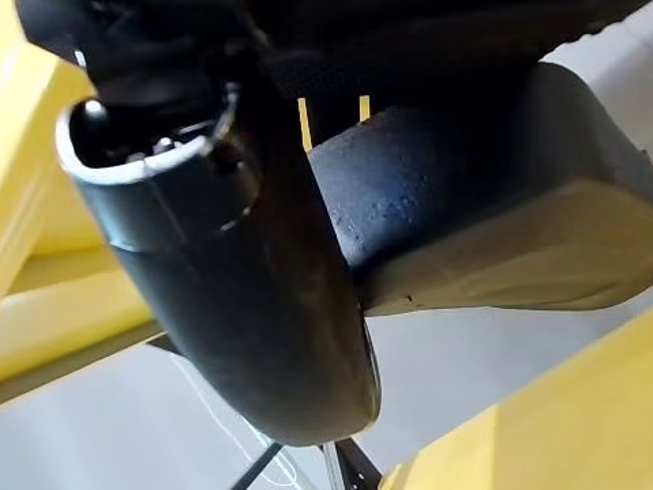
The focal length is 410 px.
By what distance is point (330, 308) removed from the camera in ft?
0.22

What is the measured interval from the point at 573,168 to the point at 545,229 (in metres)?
0.01

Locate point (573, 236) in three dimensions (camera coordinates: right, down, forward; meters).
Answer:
(0.046, -0.002, 0.073)

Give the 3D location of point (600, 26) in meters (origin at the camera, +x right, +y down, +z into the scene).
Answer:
(0.037, -0.030, 0.053)

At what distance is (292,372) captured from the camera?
69 millimetres

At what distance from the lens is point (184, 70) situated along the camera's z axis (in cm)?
5.3

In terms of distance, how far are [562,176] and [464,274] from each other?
2.3cm

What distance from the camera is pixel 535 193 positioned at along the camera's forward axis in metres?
0.07

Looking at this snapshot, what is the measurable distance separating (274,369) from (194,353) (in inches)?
0.51

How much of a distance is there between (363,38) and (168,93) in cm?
2.6

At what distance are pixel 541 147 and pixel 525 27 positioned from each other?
2.1 centimetres

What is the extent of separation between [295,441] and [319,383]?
0.02m

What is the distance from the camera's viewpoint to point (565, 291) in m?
0.09

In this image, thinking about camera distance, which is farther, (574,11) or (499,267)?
(499,267)

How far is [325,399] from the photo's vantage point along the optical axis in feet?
0.24

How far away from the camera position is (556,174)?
6.5 cm

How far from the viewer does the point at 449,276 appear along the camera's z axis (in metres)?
0.07

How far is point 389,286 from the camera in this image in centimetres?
7.5

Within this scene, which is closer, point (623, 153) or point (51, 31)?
point (51, 31)

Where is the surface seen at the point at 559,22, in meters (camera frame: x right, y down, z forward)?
(0.031, -0.029, 0.052)
